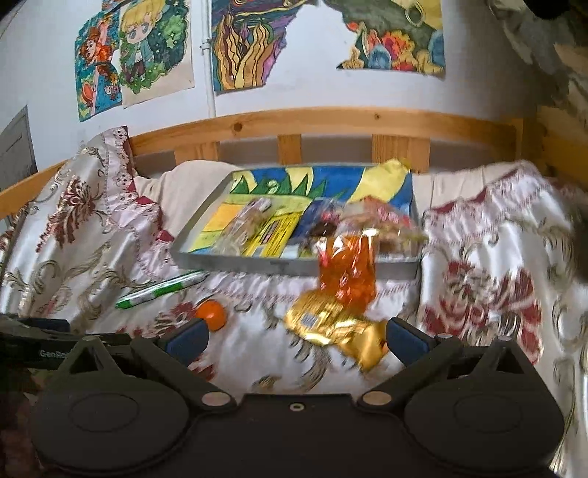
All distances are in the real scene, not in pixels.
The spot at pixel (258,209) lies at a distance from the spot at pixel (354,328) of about 254 mm.
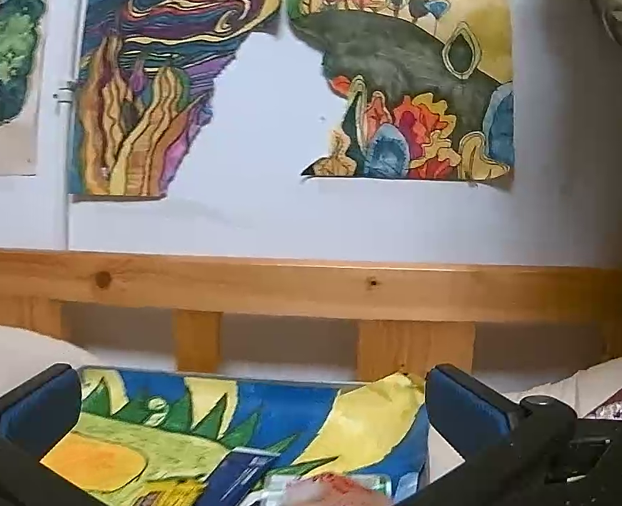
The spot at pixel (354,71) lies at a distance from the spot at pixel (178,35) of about 212 mm.
